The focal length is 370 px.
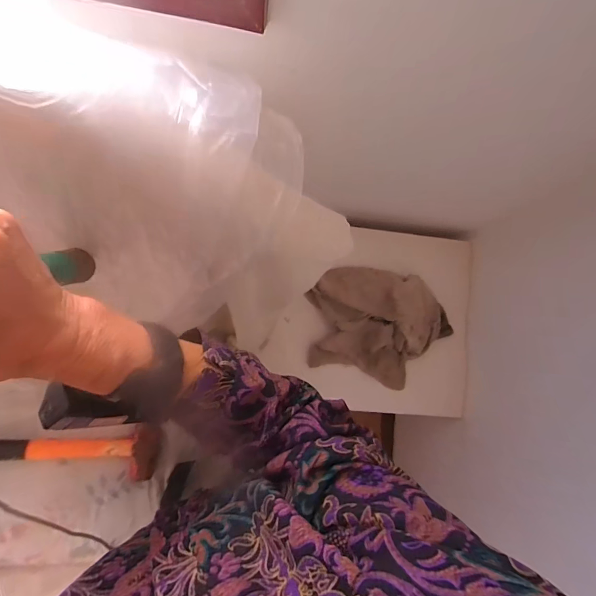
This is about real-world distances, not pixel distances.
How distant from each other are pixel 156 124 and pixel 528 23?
0.52 metres

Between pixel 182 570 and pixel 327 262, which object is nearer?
pixel 182 570

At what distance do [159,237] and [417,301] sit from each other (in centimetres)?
57.4

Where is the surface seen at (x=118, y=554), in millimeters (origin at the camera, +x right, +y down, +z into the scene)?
(-134, 192, 276)

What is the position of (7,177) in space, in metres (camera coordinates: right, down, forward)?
(-0.193, -0.080, 0.245)

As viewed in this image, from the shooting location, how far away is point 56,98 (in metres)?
0.22

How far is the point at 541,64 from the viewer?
0.47 metres

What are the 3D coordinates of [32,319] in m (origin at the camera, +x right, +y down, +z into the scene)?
(-0.128, 0.010, 0.178)

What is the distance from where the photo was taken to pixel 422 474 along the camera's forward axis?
40.27 inches

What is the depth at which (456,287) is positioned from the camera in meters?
0.80

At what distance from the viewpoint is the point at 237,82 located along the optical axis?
0.29 m

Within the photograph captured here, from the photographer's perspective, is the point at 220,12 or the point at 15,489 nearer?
the point at 220,12

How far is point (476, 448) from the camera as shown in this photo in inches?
31.26

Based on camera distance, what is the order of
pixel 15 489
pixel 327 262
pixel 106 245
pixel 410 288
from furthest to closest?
pixel 410 288
pixel 15 489
pixel 327 262
pixel 106 245

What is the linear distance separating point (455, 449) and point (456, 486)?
0.372 feet

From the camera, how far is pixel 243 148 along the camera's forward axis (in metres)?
0.27

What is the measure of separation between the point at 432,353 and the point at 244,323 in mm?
497

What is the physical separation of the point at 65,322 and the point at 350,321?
23.42 inches

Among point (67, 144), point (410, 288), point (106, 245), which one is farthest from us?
point (410, 288)

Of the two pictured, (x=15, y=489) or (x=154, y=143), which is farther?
(x=15, y=489)

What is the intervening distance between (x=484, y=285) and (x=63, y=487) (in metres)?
0.77

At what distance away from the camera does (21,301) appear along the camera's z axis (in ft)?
0.56

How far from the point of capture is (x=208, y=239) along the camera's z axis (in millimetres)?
296
